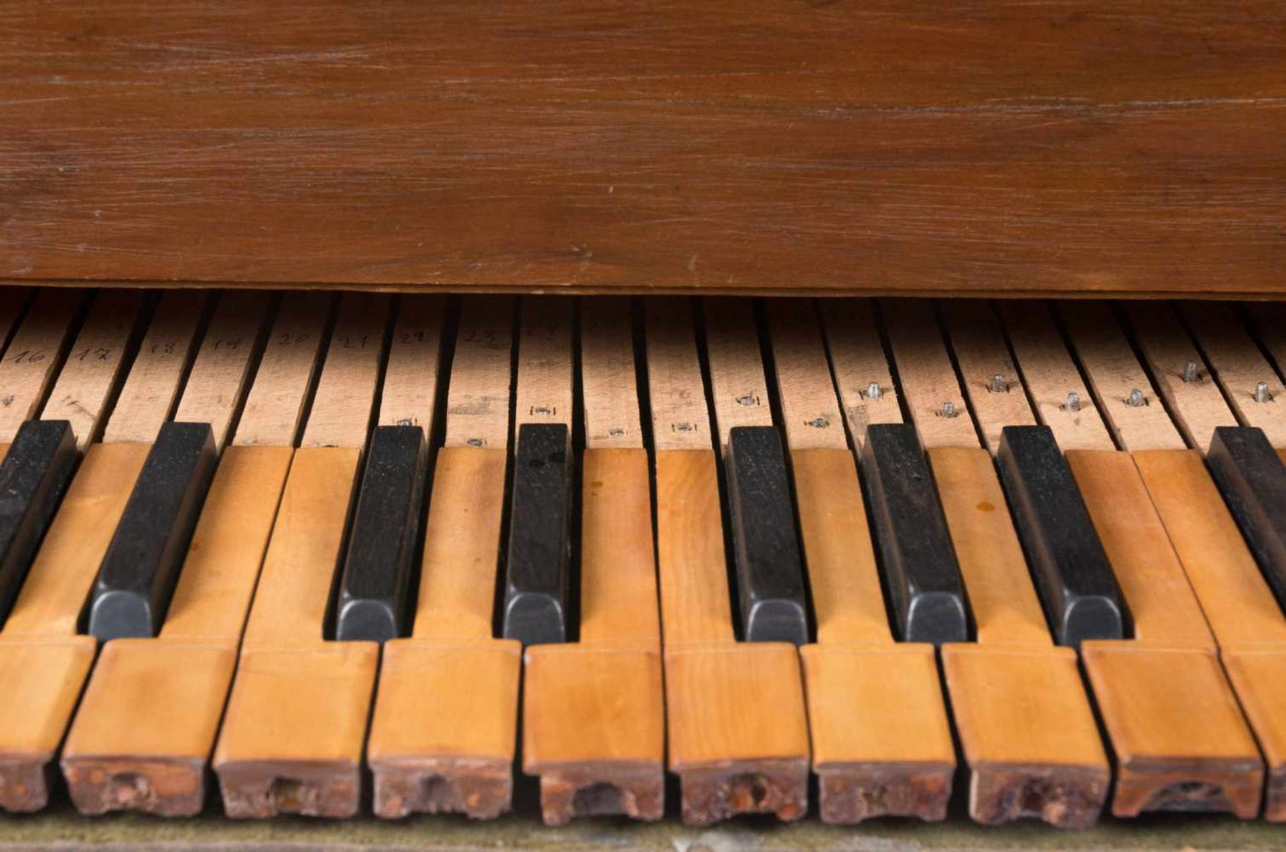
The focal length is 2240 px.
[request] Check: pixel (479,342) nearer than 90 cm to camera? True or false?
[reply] True
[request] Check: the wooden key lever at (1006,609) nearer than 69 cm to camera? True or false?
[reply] True
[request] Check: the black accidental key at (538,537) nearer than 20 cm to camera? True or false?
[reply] False
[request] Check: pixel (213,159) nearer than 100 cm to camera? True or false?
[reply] True
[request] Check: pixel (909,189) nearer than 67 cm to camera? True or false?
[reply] True
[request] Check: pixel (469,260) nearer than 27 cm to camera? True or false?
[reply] False
